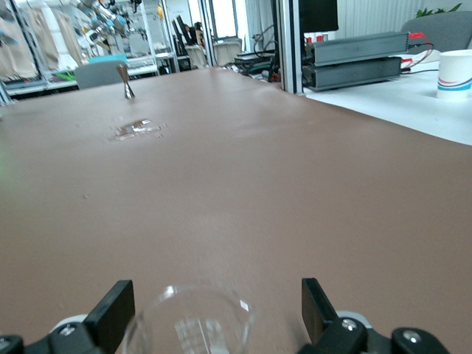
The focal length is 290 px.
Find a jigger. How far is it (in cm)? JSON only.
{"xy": [122, 69], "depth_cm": 102.7}
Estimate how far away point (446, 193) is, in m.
0.27
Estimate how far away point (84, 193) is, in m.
0.38
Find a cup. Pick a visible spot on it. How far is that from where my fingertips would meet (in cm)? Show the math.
Where the fingertips would meet: pixel (219, 282), depth ≈ 16.4 cm
Cup: pixel (454, 80), depth ≈ 54.9 cm
Ahead = object depth - fingertip depth = 54.9 - 16.4 = 38.5 cm
Right of the fingertips ≈ 43.2 cm
Down from the fingertips ≈ -24.9 cm
Straight-line distance = √(ahead² + right² + down²) = √(38.5² + 43.2² + (-24.9)²) = 63.0 cm
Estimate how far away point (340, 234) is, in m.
0.24
